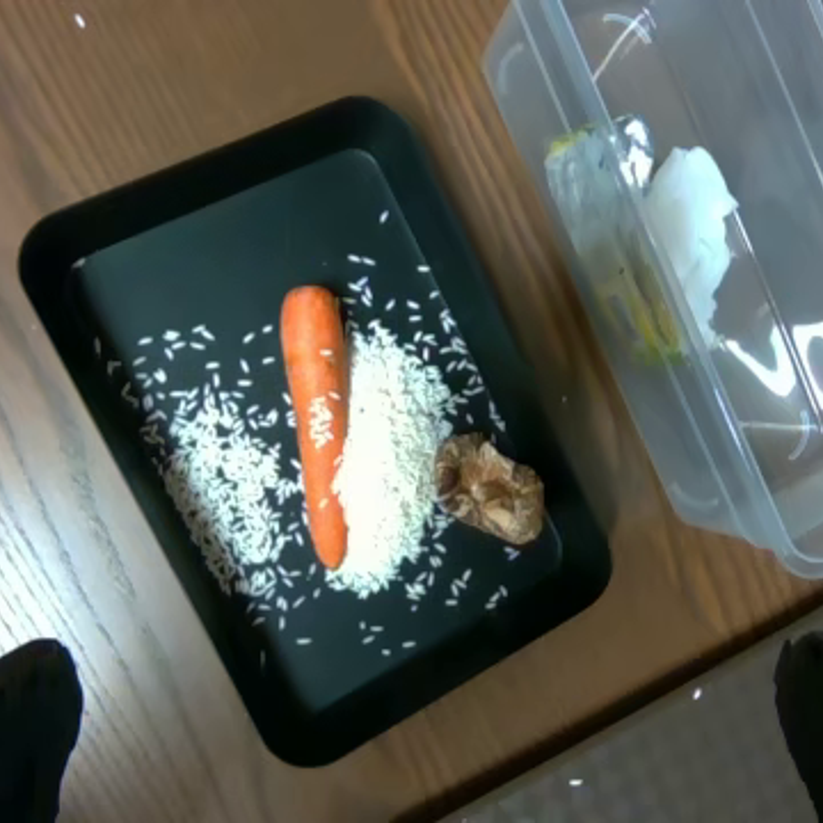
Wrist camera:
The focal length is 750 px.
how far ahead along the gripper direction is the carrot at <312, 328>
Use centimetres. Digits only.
26.4
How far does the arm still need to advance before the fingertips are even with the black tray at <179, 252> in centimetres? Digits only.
28.9
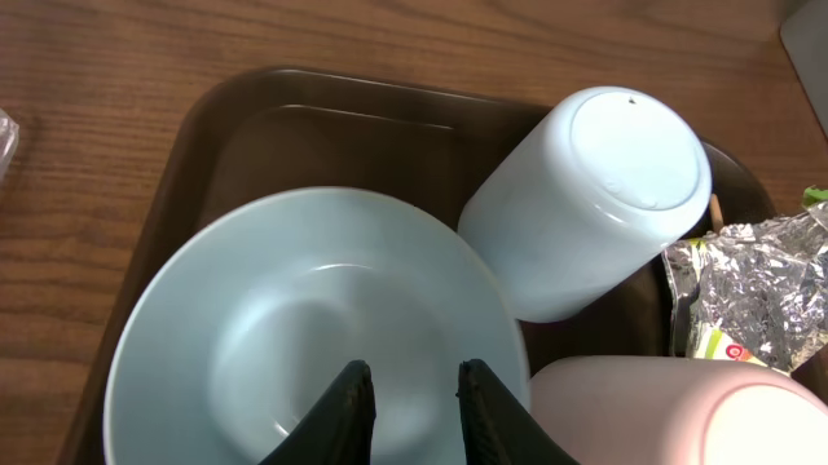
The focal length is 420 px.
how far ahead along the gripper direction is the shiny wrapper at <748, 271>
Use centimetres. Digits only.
9.1
